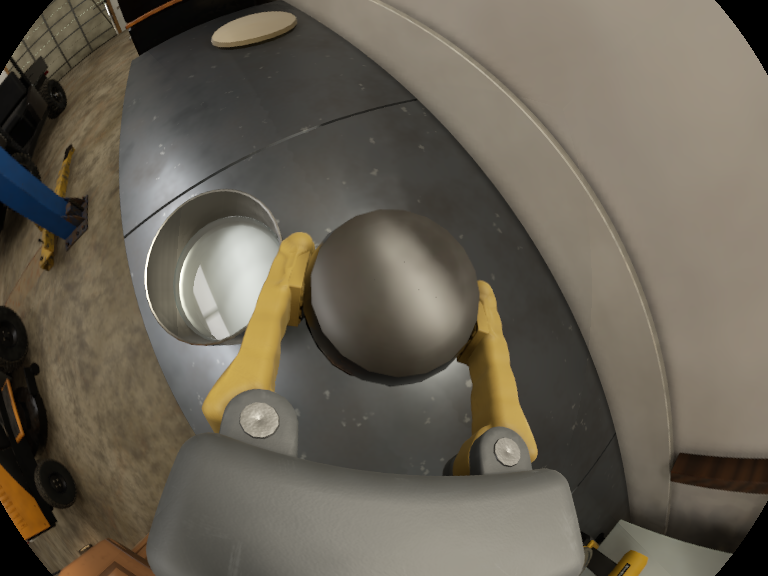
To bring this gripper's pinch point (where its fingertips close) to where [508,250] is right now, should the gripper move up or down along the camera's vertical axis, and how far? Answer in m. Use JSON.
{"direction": "up", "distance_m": 0.055}

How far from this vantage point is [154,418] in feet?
2.969

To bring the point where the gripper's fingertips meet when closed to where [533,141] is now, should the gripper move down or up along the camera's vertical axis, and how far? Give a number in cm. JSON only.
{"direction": "up", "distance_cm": 20.2}

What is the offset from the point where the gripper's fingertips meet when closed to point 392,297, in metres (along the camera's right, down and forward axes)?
(0.000, 0.007, -0.041)

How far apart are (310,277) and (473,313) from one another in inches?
2.55

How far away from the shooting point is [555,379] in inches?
13.81

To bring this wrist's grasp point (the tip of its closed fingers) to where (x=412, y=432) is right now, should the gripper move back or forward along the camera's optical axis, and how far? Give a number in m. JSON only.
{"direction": "forward", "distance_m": 0.162}

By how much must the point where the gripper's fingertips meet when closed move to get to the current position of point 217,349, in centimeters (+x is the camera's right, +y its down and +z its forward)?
(-20.8, 7.9, 14.0)

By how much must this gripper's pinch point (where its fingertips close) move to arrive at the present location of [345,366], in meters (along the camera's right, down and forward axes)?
(-0.017, 0.032, -0.043)

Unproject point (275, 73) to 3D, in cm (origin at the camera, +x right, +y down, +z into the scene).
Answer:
(-22.5, -44.5, 38.9)

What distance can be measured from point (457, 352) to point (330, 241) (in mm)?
64

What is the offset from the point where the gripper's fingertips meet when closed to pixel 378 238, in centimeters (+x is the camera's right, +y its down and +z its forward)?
(-0.5, -1.6, -3.6)

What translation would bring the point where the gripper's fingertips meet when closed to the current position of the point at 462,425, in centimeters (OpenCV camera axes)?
(10.2, 18.7, 17.4)

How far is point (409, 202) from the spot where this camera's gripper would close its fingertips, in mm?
262

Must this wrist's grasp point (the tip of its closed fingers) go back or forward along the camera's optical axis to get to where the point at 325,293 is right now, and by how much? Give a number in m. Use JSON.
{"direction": "back", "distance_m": 0.044}

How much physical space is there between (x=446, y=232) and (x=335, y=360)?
6.9 cm

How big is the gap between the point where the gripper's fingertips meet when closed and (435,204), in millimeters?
276

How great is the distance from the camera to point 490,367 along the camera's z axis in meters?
0.091

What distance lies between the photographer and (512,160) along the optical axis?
1.122 feet

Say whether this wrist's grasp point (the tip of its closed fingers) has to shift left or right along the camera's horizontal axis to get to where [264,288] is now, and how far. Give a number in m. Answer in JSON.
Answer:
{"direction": "left", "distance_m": 0.046}
